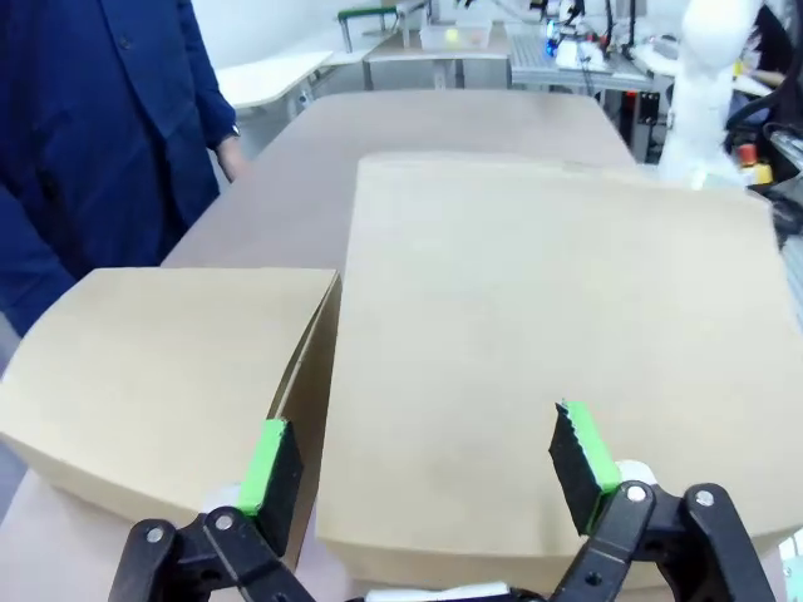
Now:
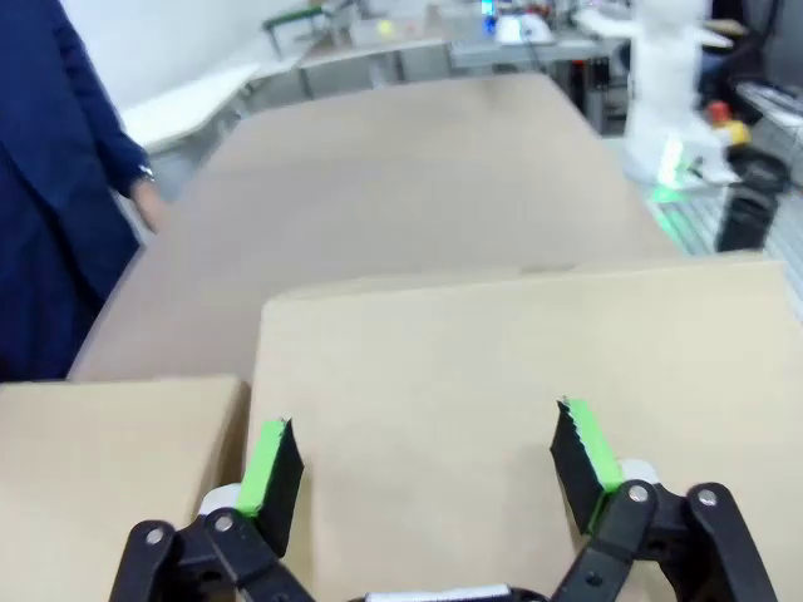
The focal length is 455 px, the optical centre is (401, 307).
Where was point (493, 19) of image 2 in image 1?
[554, 42]
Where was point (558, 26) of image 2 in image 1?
[615, 58]
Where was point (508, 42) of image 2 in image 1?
[566, 65]
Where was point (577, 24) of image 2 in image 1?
[634, 58]
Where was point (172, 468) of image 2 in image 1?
[270, 322]
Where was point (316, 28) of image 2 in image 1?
[386, 26]
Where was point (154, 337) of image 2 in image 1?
[231, 260]
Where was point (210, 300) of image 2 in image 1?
[284, 237]
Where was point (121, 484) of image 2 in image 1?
[221, 332]
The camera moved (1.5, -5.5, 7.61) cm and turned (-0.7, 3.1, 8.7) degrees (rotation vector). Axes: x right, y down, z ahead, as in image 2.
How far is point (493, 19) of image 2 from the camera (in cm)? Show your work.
Match in image 1: (554, 42)
Lens distortion: too large to triangulate
Depth by eye ~ 161.1 cm
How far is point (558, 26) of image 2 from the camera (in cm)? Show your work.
Match in image 1: (615, 58)
Lens distortion: too large to triangulate
Depth by eye ~ 165.5 cm
